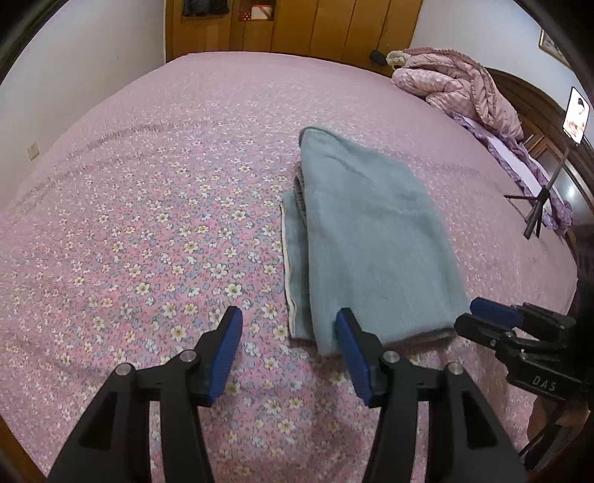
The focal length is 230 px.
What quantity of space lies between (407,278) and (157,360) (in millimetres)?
197

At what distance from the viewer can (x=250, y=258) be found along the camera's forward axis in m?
0.187

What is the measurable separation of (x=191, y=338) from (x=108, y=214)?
16.3cm

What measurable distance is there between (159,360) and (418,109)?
1.047 metres

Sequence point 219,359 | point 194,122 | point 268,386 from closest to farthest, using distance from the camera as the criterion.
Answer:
1. point 219,359
2. point 268,386
3. point 194,122

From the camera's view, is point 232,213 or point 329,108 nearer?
point 232,213

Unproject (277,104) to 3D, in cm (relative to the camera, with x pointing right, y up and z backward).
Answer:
(-2.2, 29.3, -38.8)

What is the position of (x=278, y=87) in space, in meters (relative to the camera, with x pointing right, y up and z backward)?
(-0.024, 0.413, -0.464)

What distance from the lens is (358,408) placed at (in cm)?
13.7

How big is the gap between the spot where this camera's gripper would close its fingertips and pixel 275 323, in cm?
3.8

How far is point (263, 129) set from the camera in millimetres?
319

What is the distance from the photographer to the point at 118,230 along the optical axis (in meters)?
0.179

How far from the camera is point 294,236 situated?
0.200 m

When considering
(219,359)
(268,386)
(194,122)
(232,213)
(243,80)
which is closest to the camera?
(219,359)

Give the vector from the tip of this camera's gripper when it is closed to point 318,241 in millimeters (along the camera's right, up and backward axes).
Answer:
(21, 42, -29)

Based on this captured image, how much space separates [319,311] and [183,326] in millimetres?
98

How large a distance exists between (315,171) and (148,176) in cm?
19.2

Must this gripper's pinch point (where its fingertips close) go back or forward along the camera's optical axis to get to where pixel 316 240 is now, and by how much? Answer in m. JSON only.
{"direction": "forward", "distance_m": 0.030}

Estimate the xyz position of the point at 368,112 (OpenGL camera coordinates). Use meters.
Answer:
(0.196, 0.346, -0.463)

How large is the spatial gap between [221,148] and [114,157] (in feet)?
0.542

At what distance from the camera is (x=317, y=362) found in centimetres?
15.2

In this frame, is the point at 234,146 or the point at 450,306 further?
the point at 234,146

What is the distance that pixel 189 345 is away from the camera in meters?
0.141

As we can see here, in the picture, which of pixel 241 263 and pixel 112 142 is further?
pixel 112 142

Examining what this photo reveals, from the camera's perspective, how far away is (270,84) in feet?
1.544

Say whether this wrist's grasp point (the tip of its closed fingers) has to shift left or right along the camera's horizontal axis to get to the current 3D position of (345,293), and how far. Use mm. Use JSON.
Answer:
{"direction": "right", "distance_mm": 38}

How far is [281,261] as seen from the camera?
18.9 cm
